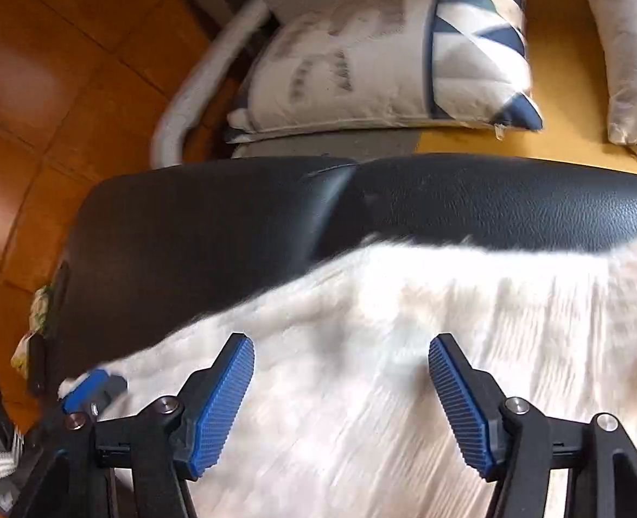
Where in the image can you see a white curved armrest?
(206, 86)

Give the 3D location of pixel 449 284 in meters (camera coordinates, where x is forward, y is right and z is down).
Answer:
(0.142, 0.059, 0.012)

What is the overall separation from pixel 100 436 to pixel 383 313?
0.124 metres

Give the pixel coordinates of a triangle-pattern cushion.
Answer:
(401, 59)

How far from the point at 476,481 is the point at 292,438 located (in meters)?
0.084

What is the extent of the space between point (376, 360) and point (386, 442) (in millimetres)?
37

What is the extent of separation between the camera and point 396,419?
126 millimetres

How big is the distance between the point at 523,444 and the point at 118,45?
0.941 m

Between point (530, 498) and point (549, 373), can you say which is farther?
point (549, 373)

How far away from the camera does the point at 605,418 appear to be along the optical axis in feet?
0.190

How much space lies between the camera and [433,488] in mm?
105

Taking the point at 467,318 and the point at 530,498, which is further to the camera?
the point at 467,318

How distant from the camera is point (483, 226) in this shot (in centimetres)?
14.5

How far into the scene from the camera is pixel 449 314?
0.136m

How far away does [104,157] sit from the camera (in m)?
0.639

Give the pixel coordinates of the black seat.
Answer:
(249, 216)

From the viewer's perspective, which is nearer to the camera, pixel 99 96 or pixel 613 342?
pixel 613 342

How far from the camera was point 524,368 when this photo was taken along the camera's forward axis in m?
0.109

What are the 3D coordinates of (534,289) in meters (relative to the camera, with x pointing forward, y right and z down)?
(0.122, 0.092, 0.014)

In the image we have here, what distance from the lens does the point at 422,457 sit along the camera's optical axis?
0.113 metres
